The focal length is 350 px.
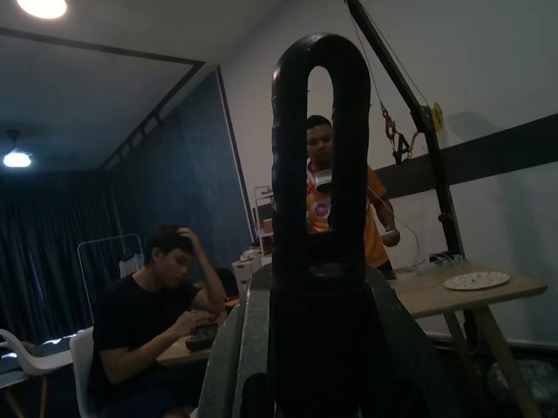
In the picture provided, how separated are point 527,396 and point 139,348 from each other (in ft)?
4.05

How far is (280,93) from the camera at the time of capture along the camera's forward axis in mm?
73

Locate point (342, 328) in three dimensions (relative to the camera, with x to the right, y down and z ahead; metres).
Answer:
(0.014, 0.027, 0.078)

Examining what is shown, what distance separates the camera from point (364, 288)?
0.08 metres

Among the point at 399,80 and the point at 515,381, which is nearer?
the point at 515,381

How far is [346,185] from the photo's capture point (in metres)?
0.08

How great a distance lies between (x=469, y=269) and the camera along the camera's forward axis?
1.27 m

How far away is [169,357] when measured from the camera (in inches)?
42.33

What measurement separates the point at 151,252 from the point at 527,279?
1.29 metres

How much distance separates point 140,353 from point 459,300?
1078 mm

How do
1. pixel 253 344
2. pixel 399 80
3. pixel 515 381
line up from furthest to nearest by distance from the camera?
pixel 399 80
pixel 515 381
pixel 253 344

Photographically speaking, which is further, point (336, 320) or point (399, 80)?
point (399, 80)

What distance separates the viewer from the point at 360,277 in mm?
79

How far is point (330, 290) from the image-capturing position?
3.02 inches

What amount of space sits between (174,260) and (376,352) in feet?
4.62

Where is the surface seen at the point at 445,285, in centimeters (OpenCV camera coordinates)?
(53.7, 26.0, 114.3)

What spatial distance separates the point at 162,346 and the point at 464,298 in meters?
1.02

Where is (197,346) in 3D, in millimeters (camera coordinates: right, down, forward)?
(-252, 432, 1081)

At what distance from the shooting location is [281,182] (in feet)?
0.24

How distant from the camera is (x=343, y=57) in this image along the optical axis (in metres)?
0.07

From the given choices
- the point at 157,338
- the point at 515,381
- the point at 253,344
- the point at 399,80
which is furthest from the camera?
the point at 399,80

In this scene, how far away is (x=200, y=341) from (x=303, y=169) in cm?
111.9

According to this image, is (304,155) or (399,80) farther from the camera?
(399,80)
